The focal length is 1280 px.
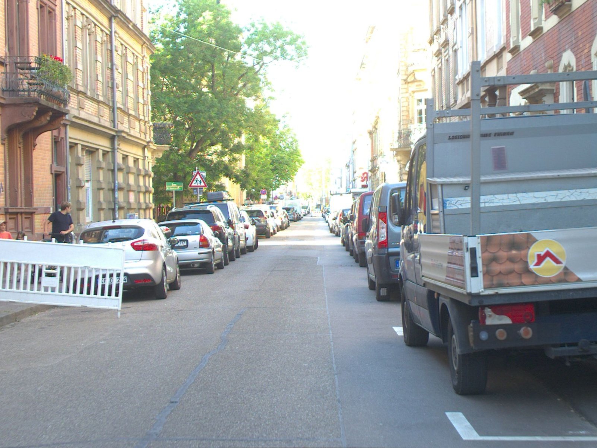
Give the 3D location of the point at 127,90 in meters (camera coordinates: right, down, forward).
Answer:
(-5.93, -4.60, 44.34)

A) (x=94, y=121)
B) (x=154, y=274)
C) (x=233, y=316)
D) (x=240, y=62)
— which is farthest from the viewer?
(x=240, y=62)

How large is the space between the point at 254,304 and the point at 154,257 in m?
3.32

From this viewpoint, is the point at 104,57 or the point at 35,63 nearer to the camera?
the point at 35,63

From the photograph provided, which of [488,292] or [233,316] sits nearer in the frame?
[488,292]

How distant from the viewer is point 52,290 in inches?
738

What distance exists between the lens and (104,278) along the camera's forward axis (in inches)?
736

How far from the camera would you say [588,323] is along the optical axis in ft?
30.3

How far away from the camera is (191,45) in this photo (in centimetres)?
6585

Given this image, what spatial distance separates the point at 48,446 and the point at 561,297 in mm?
3616

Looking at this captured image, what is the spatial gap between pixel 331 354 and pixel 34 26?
68.0 ft

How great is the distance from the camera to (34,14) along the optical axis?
31.5 metres

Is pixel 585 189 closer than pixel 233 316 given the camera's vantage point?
Yes

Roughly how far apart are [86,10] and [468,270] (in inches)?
1197

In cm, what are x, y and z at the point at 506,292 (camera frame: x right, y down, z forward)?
(145, 48, 893)

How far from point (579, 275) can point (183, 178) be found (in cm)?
6034

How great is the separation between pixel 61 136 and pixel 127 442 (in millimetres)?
26637

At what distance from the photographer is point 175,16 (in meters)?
63.5

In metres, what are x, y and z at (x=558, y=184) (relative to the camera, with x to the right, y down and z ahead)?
(2.21, -0.33, 10.88)

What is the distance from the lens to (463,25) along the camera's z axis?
45149 millimetres

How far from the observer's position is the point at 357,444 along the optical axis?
26.5 feet

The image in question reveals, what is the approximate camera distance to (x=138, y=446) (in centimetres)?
803

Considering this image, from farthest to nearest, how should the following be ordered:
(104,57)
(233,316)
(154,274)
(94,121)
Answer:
(104,57) > (94,121) > (154,274) > (233,316)
